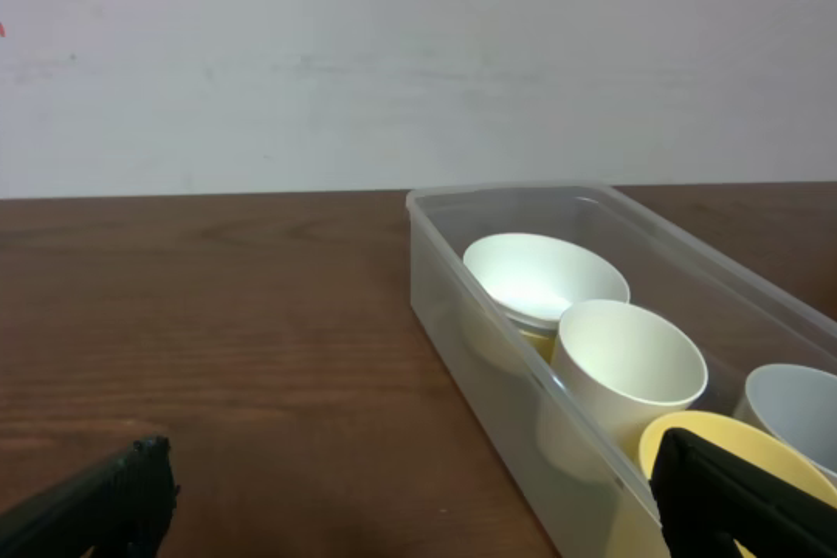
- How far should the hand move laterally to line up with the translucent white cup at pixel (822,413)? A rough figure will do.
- 214 mm to the right.
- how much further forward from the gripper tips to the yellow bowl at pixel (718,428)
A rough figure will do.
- 95 mm.
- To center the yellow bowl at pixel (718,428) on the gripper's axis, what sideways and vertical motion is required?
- 136 mm to the right and 80 mm down.
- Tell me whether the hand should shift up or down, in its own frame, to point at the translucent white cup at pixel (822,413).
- Down.
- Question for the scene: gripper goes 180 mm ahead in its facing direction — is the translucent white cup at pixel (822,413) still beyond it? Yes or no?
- No.
